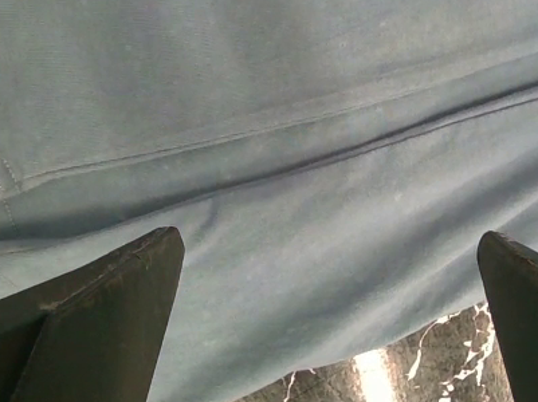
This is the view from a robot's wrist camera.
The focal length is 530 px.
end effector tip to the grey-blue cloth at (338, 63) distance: 0.093 meters
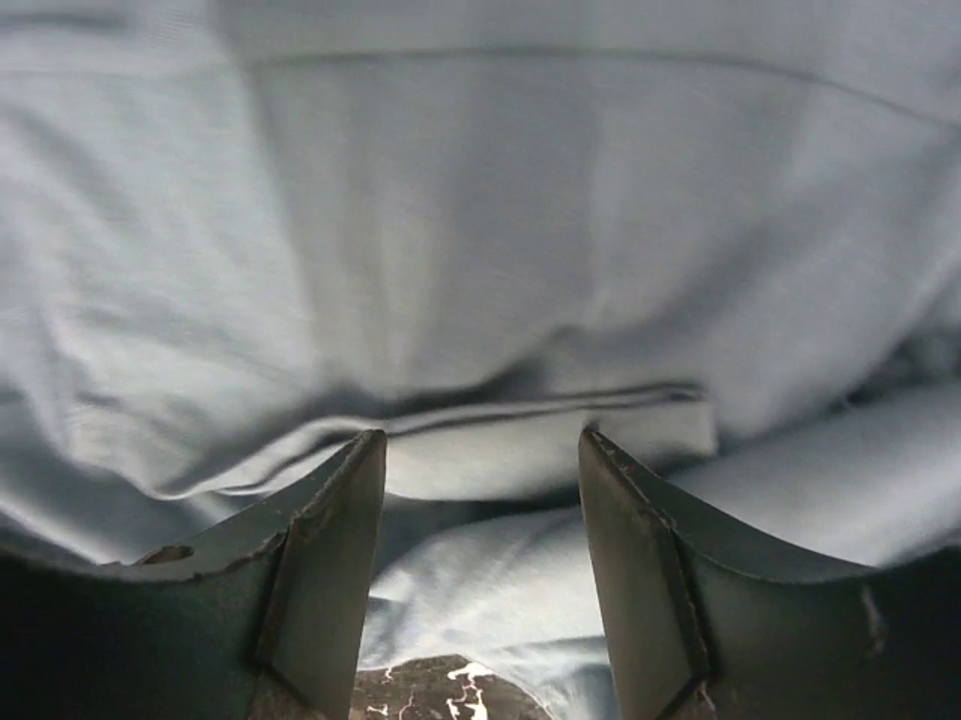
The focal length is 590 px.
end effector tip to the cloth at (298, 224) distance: 0.071 meters
